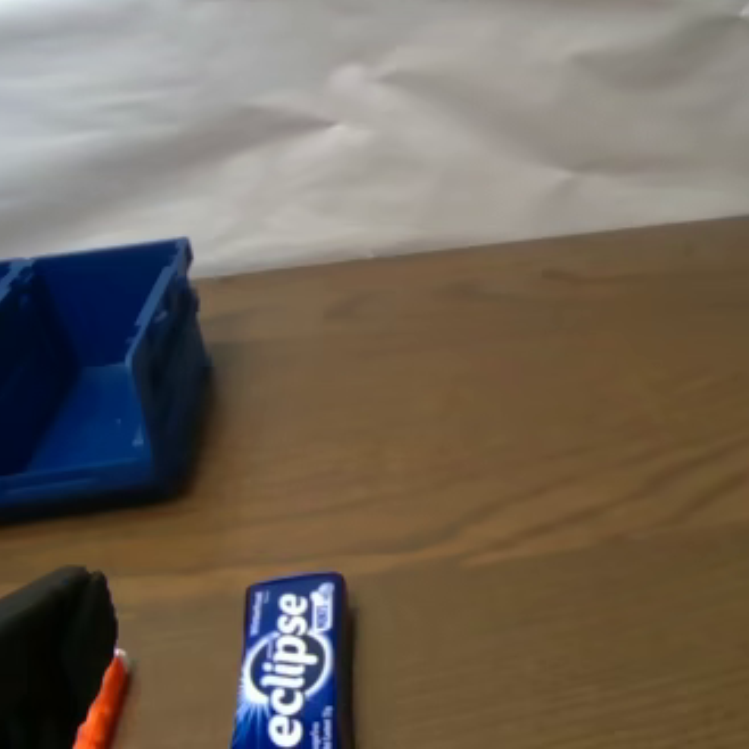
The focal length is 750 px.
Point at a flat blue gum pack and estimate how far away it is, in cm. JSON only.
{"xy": [287, 670], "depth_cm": 25.9}
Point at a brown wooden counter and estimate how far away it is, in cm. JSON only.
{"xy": [697, 454], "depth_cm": 38.0}
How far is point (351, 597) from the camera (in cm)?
31.5
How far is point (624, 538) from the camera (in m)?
0.33
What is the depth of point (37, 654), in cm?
8.1
